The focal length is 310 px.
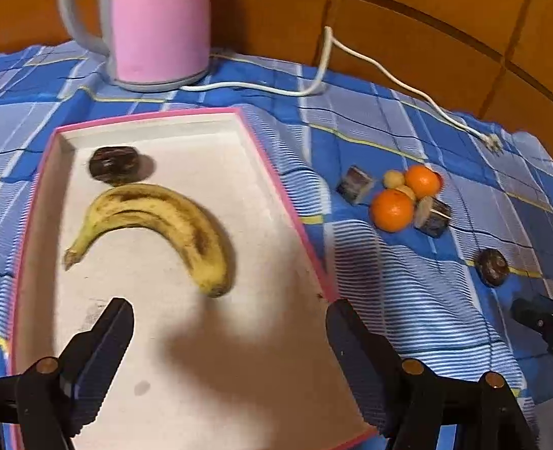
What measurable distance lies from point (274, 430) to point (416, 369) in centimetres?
11.1

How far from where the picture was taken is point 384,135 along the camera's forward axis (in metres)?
0.393

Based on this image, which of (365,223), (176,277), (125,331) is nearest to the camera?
(125,331)

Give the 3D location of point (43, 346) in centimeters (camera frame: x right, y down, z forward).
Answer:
(-13.9, 7.7, 14.1)

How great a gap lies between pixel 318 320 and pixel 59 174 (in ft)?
0.805

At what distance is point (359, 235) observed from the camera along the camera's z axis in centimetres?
23.6

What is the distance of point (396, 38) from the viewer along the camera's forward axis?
0.460 m

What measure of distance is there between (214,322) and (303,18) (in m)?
0.495

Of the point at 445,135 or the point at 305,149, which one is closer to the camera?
the point at 305,149

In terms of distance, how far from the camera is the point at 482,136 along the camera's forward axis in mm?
478

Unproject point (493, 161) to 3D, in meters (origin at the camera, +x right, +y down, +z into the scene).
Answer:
(0.401, -0.110, 0.457)

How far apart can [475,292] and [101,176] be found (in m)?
0.352

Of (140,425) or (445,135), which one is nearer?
(140,425)

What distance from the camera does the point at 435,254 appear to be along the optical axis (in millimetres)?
275

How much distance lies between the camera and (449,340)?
19.2 centimetres

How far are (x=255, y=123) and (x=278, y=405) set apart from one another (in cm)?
26.0

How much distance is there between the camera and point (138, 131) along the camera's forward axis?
0.271 metres

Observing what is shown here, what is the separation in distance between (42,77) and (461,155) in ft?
2.213

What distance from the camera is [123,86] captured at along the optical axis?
336mm

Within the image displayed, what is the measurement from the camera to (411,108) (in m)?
0.467

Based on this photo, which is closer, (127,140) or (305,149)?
(127,140)

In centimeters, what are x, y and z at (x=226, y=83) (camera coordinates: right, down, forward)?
(-6.0, -18.0, 36.5)

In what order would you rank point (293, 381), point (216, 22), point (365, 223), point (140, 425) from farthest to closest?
point (216, 22) > point (365, 223) > point (293, 381) > point (140, 425)
